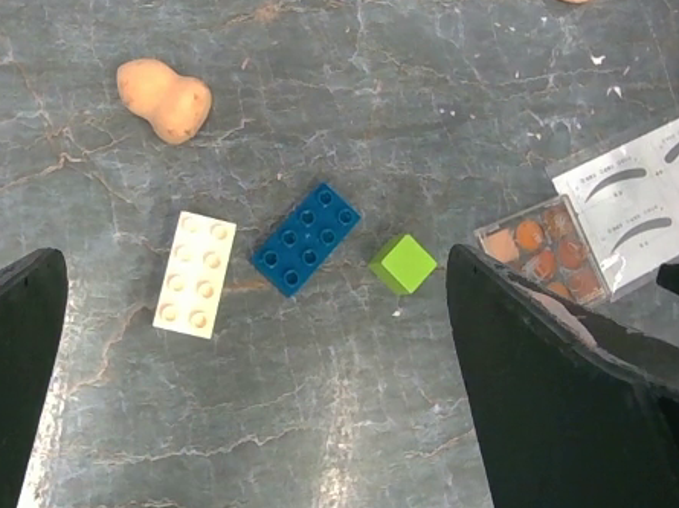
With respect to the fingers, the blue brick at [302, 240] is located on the right.
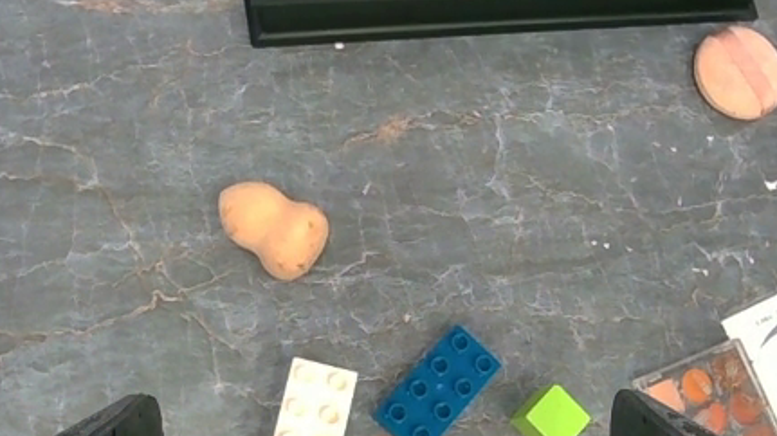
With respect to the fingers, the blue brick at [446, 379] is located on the right.
